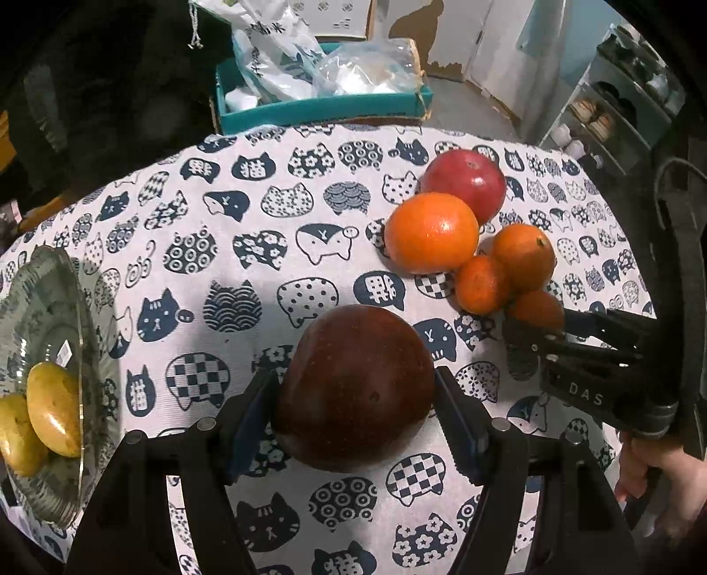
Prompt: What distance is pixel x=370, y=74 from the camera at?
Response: 337 millimetres

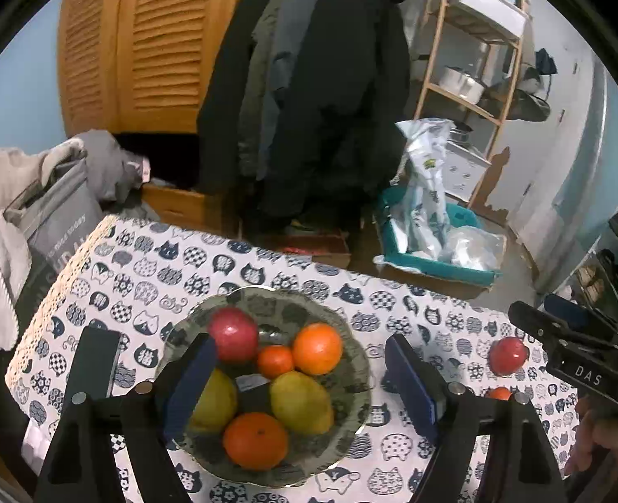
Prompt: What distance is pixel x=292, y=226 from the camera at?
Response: 866 millimetres

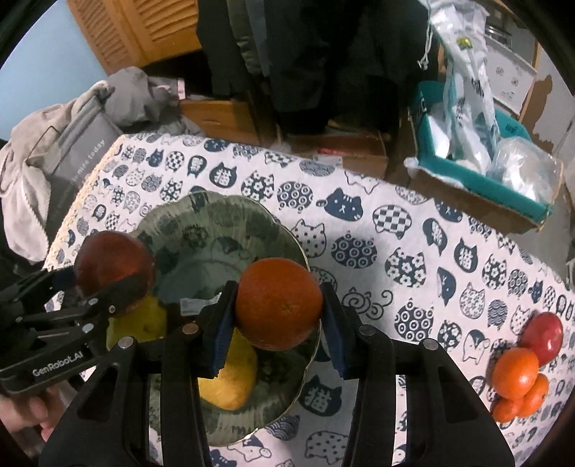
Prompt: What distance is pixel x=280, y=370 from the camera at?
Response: 171 millimetres

